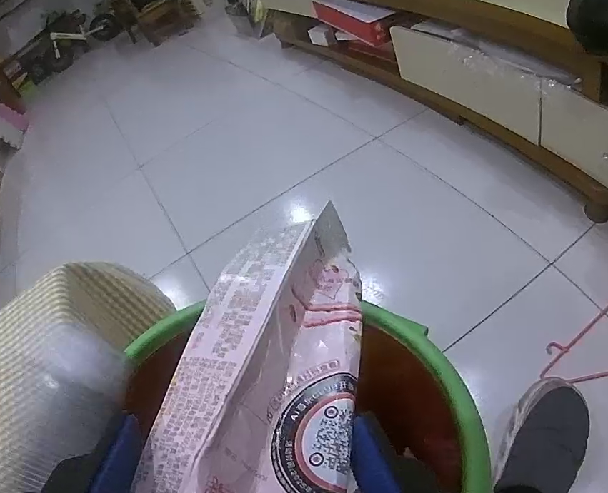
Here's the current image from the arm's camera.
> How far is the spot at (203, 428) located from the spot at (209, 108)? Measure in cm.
Roughly 169.0 centimeters
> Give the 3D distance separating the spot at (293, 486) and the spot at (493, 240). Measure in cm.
Roughly 85.6 centimeters
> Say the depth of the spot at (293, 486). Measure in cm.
Roughly 9.8 centimeters
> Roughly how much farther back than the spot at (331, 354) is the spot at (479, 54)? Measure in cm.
Roughly 73.3 centimeters
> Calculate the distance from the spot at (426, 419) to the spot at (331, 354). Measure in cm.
Roughly 15.0 centimeters
